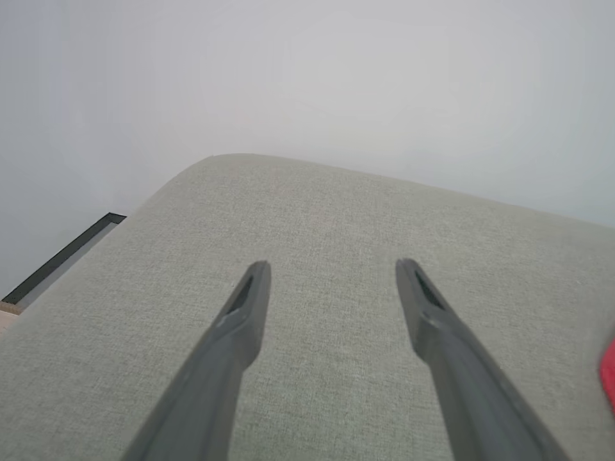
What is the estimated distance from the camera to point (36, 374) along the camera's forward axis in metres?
0.21

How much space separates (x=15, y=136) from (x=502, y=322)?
791 mm

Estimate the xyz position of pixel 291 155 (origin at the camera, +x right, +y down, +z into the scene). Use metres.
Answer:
(-0.032, -0.145, 0.615)

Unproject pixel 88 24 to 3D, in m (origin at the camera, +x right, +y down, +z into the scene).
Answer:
(-0.384, -0.360, 0.549)

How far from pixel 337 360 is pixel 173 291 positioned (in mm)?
141

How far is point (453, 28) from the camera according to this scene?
1.441ft

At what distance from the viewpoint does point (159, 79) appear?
585mm

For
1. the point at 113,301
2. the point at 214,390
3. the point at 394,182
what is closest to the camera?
the point at 214,390

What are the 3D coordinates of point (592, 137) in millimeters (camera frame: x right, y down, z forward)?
(495, -162, 489)

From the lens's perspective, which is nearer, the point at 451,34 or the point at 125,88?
the point at 451,34

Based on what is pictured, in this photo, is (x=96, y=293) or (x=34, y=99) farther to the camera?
(x=34, y=99)

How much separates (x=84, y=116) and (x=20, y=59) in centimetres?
14.5

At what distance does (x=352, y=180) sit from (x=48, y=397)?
1.162ft

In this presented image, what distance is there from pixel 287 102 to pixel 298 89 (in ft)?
0.10

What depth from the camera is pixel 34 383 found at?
20.2 centimetres

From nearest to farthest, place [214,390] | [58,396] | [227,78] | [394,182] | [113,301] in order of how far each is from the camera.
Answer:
[214,390], [58,396], [113,301], [394,182], [227,78]

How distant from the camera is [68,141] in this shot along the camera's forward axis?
26.50 inches

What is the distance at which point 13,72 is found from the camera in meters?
0.54

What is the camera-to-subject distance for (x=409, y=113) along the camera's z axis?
52.3cm

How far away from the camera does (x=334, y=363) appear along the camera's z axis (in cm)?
21.3

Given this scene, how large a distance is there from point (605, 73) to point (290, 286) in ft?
1.93

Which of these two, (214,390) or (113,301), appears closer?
(214,390)

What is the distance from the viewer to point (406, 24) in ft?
1.47
